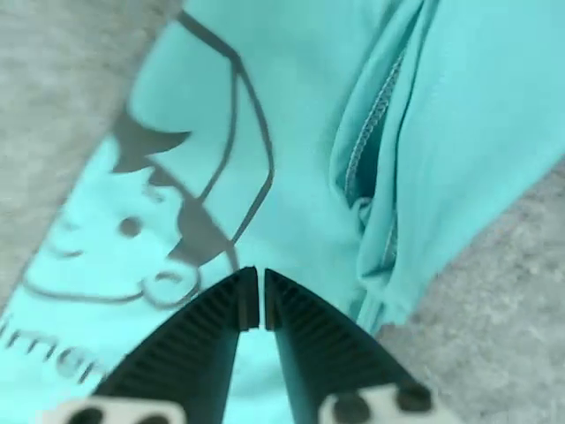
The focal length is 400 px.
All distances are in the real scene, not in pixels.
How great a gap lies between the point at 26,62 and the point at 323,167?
0.112m

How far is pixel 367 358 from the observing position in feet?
0.301

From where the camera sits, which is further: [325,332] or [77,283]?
[77,283]

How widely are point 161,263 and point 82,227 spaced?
0.036 metres

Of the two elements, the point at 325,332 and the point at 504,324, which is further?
the point at 504,324

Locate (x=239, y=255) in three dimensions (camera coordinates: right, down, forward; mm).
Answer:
(-15, 20, 172)

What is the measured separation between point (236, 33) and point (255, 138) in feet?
0.119

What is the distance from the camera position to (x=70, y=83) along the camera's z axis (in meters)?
0.145

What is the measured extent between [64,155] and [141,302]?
7.3 centimetres

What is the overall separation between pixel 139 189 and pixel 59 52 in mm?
55

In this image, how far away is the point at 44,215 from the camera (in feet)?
0.558

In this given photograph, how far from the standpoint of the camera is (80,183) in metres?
0.162

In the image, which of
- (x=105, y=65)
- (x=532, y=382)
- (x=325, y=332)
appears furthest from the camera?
(x=532, y=382)

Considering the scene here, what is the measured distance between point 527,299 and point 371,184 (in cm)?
9.2

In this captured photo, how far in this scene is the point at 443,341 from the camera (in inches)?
7.43

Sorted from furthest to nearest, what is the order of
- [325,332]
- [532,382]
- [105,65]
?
1. [532,382]
2. [105,65]
3. [325,332]

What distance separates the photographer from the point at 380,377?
8.6 cm

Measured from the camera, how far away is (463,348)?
0.622 feet

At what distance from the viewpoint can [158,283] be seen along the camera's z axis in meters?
0.181

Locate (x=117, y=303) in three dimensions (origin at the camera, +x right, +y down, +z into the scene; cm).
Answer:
(-7.2, 4.4, 18.6)

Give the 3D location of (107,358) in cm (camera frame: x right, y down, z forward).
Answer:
(-8.3, 7.5, 20.2)

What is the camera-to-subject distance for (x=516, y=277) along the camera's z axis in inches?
6.72
